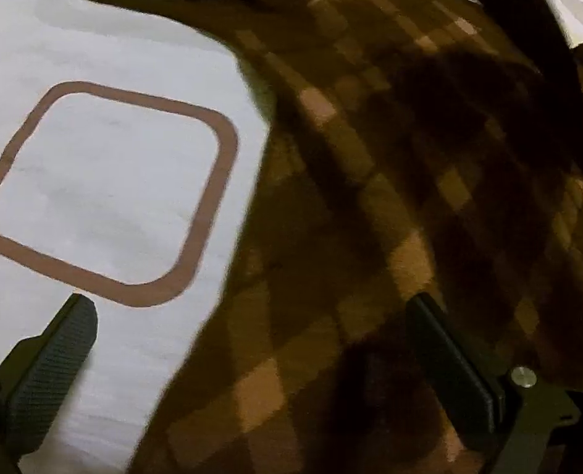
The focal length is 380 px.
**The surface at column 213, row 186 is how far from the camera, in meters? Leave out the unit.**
0.158

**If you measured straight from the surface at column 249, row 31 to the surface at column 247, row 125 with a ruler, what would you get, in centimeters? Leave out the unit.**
6.6

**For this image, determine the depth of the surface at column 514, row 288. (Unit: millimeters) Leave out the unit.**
170

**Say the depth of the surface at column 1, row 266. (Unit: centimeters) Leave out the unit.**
12.1

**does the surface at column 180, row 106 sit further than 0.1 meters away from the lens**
yes

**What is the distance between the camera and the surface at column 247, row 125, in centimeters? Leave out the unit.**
17.5

